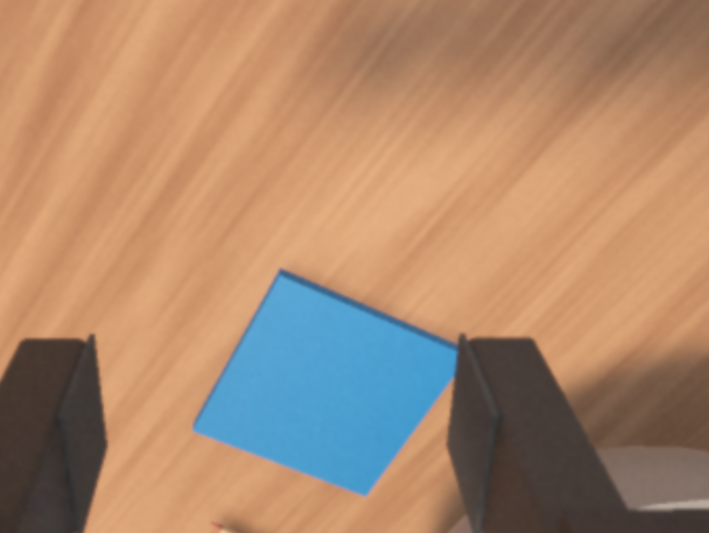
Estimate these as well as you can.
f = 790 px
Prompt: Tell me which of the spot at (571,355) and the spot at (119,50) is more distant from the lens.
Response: the spot at (571,355)

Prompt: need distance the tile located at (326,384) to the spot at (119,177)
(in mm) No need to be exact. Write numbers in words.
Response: ninety-six millimetres

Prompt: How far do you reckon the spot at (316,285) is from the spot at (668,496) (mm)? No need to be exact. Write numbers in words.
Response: one hundred thirteen millimetres

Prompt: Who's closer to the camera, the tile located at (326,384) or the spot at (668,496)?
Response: the spot at (668,496)

